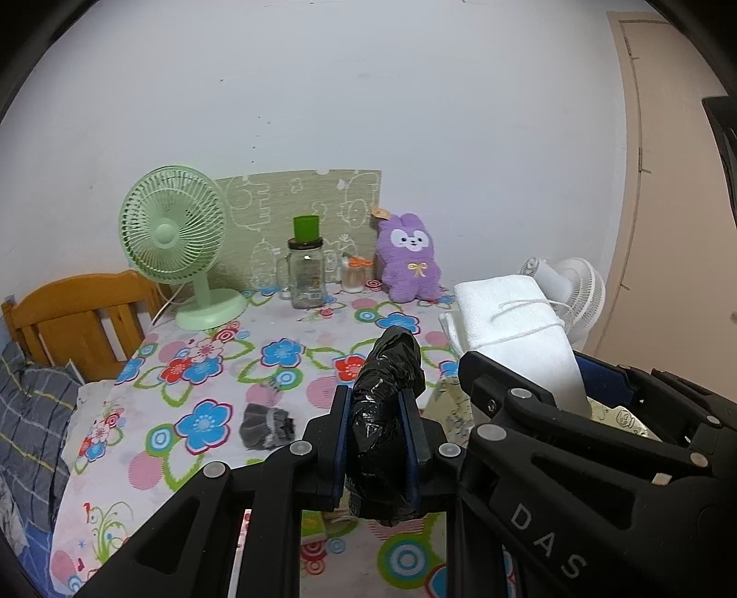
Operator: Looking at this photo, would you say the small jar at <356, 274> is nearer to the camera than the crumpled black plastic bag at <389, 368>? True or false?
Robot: False.
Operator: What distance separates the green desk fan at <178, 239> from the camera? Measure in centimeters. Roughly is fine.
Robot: Approx. 37 cm.
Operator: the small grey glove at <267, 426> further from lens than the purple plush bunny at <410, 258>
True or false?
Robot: False.
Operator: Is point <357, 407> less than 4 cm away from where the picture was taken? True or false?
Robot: False.
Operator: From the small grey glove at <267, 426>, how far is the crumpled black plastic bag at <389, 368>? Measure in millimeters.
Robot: Approx. 219 mm.
